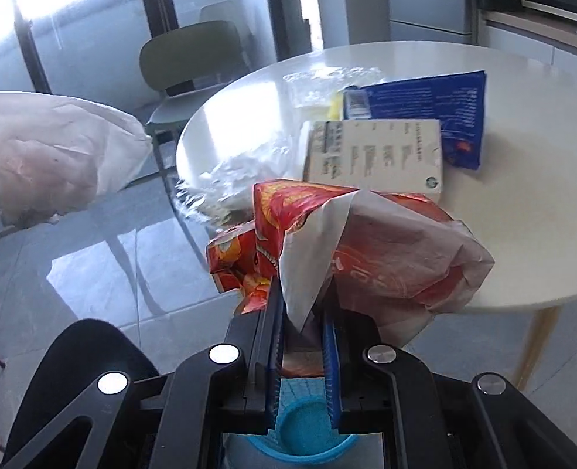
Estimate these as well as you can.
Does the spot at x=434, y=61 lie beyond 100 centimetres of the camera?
nope
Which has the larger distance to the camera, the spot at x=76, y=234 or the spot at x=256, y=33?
the spot at x=256, y=33
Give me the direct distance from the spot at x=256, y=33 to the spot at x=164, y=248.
168.0 centimetres
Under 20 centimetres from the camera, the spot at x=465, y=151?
nope
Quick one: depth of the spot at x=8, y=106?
19.2 centimetres
